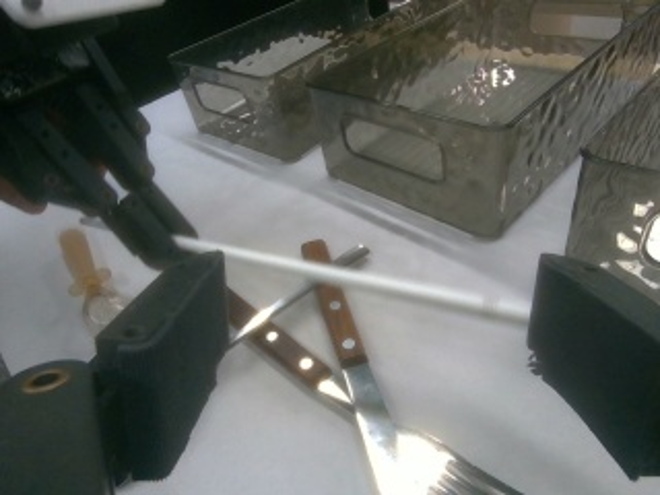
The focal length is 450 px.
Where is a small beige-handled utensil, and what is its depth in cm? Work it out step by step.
Position in the image: (106, 304)
Opposite edges: (69, 289), (102, 269)
Size in pixels = sqrt((102 - 69)^2 + (289 - 269)^2) = 39 px
Physical size: about 2.5 cm
Depth = focal length * physical size / size in pixels = 450 * 2.5 / 39 = 28.8 cm
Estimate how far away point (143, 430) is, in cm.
6.5
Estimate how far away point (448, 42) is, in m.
0.411
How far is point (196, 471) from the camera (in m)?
0.197
